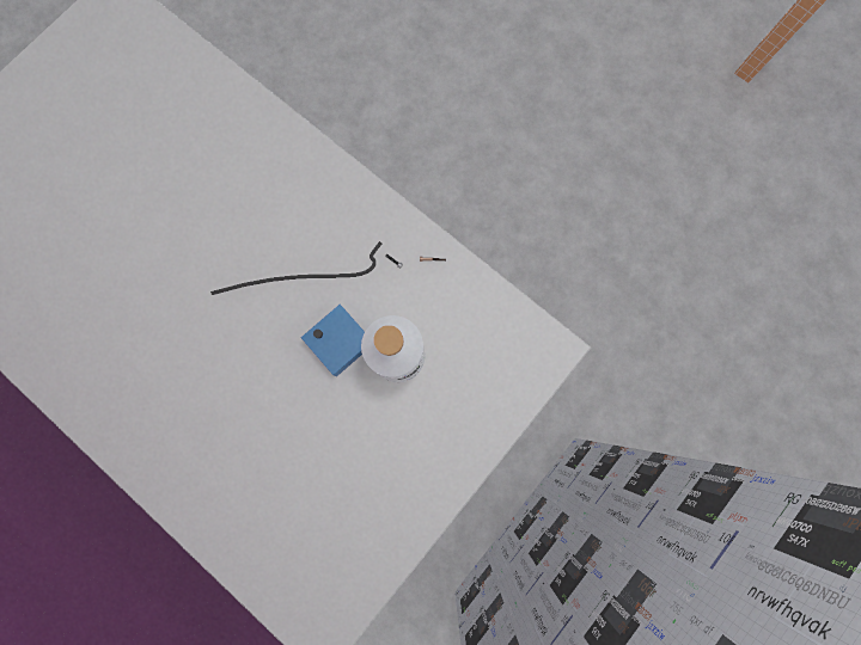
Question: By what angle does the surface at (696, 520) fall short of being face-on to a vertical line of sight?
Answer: 90°

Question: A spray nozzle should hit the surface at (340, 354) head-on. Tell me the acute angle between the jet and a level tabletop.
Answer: 90°

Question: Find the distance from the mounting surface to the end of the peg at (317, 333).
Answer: 0.008 m

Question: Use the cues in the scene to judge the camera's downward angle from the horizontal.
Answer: 80°

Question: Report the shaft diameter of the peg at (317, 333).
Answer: 0.011 m

